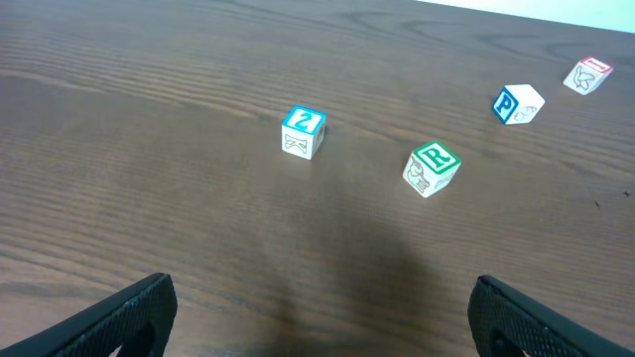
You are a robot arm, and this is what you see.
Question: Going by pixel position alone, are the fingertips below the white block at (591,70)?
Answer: yes

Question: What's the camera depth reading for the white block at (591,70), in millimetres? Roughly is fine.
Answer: 370

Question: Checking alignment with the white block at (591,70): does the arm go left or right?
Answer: right

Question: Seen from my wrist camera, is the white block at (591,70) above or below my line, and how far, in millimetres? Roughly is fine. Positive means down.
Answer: -22

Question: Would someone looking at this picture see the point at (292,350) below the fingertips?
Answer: yes

